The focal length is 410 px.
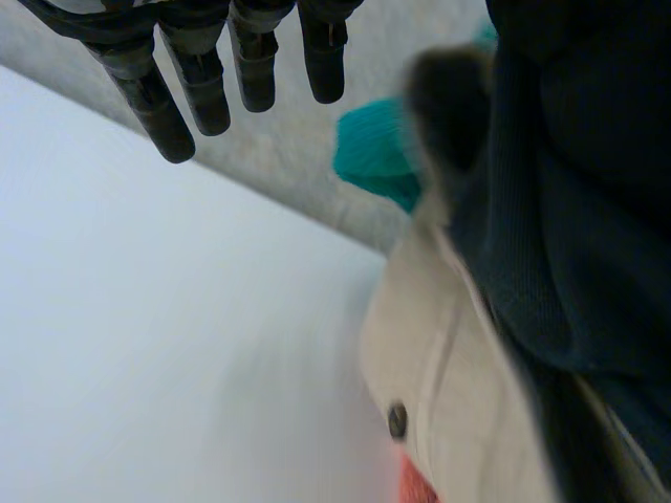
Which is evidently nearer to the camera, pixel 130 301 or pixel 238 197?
pixel 130 301

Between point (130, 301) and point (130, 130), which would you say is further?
point (130, 130)

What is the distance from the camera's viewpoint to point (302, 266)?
0.47m

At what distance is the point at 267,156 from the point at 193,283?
0.572ft

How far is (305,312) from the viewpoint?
439 millimetres

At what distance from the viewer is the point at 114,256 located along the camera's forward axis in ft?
1.29

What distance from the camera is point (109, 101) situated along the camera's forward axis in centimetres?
46.5

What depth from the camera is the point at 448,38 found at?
420 mm

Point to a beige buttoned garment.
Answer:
(440, 356)

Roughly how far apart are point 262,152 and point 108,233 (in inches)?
7.40

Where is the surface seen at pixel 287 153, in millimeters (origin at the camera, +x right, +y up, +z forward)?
(-57, 119, 482)

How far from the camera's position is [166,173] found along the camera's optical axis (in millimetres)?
459

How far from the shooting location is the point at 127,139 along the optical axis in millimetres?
462

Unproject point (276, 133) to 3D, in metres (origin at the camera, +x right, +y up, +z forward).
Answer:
(-0.069, 0.140, 0.473)

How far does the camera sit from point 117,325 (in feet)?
1.19

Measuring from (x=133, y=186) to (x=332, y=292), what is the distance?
9.59 inches

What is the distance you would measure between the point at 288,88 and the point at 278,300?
0.23m

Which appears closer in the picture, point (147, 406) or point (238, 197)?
point (147, 406)
